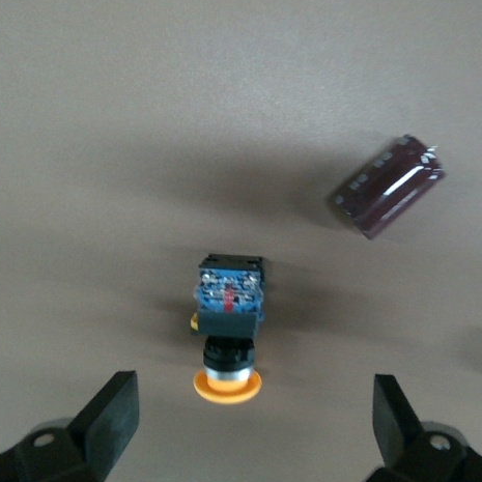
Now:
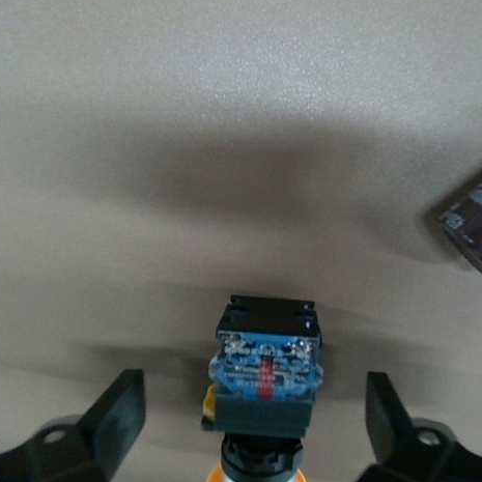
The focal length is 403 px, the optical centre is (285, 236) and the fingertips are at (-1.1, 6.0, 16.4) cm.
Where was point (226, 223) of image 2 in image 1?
[205, 206]
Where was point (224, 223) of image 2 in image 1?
[203, 206]
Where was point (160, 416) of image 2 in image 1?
[162, 340]
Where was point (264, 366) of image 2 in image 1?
[227, 290]
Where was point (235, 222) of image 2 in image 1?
[211, 205]
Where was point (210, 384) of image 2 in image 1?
[196, 314]
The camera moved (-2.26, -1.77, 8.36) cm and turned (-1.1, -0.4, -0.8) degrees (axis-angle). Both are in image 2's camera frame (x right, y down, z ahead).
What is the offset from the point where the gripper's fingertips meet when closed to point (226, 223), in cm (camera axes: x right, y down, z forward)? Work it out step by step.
Same point in image 1: (205, 206)
Lens distortion: small
Corrected for the turn = (205, 206) rotated by (1.1, 0.4, 0.8) degrees = (208, 197)
Parallax in y = 197 − 223 = -26 px
Pixels from centre = 197 − 236 = -39 px
Depth = (focal length × move down − pixels from centre × move ahead) / parallax = (403 × (-1.77) − (-39) × 8.36) / (-26) = (-713.31 − (-326.04)) / (-26) = -387.27 / (-26) = 14.9 cm
Right of the camera = (x − centre x) × depth / focal length = (226 − 285) × 14.9 / 403 = -2.2 cm
Down from the camera = (y − centre y) × depth / focal length = (223 − 236) × 14.9 / 403 = -0.5 cm
Offset = (right, down, depth) − fingertips = (-2.2, -0.5, 14.9) − (-1.1, 6.0, 16.4) = (-1.1, -6.5, -1.5) cm
Between the fingers? no
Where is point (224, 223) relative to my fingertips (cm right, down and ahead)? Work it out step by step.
Same point in image 1: (203, 206)
Lens distortion: small
Corrected for the turn = (203, 206) rotated by (1.1, 0.4, 0.8) degrees = (206, 197)
Parallax in y = 197 − 223 = -26 px
Pixels from centre = 197 − 236 = -39 px
Depth = (focal length × move down − pixels from centre × move ahead) / parallax = (403 × (-1.77) − (-39) × 8.36) / (-26) = (-713.31 − (-326.04)) / (-26) = -387.27 / (-26) = 14.9 cm
Right of the camera = (x − centre x) × depth / focal length = (224 − 285) × 14.9 / 403 = -2.3 cm
Down from the camera = (y − centre y) × depth / focal length = (223 − 236) × 14.9 / 403 = -0.5 cm
Offset = (right, down, depth) − fingertips = (-2.3, -0.5, 14.9) − (-1.1, 6.0, 16.4) = (-1.2, -6.5, -1.5) cm
Between the fingers? no
